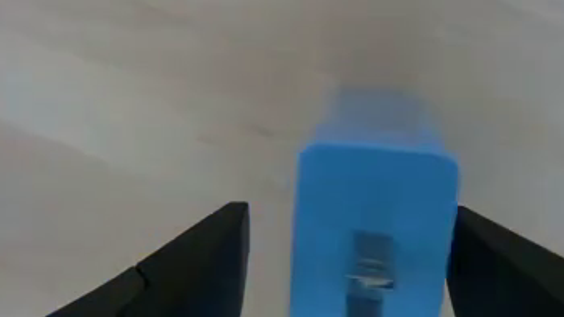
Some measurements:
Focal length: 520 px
(1) Next: point [327, 277] or point [439, 39], which is closer to the camera?
Solution: Point [327, 277], by the look of it.
(2) How far off is point [37, 271] from whoever took this picture?
Solution: That's 16.7 cm.
(3) What distance separates point [26, 34] from the camera?
Solution: Maybe 14.5 cm.
(4) How far apart are point [36, 53] and point [26, 34] in real space, point to point?
Solution: I get 0.6 cm.
(5) Guess how far point [350, 100] is from the lens.
Solution: 13.7 cm from the camera.
(6) What's the distance to point [447, 61] from the camera position?
Solution: Its depth is about 13.1 cm.
